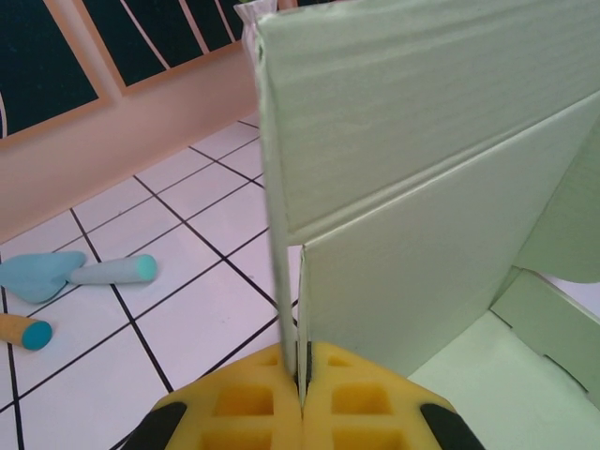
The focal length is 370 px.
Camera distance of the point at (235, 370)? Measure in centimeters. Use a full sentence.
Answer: Along the camera's viewing axis, the point at (235, 370) is 7.5 centimeters out.
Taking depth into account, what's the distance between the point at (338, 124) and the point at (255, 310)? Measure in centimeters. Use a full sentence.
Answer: A straight line from the point at (338, 124) to the point at (255, 310) would be 26.1 centimeters long.
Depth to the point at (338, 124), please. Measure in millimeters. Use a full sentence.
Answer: The point at (338, 124) lies at roughly 64 millimeters from the camera.
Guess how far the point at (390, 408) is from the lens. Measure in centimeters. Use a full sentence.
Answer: Along the camera's viewing axis, the point at (390, 408) is 6.3 centimeters out.
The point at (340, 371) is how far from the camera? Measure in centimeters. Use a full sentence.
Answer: The point at (340, 371) appears at a camera distance of 7.4 centimeters.
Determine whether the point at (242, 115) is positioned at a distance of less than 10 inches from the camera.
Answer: Nope
